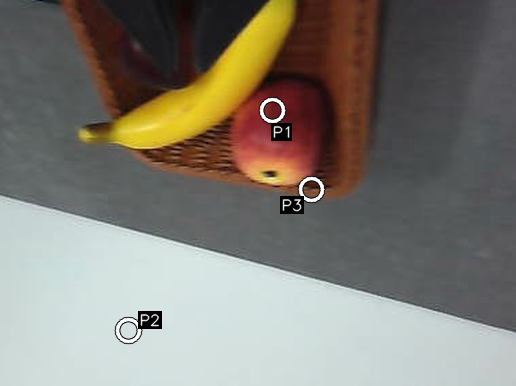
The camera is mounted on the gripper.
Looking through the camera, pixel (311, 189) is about nineteen inches away.
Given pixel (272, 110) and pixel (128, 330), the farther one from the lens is pixel (128, 330).
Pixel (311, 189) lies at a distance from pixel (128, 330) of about fourteen inches.
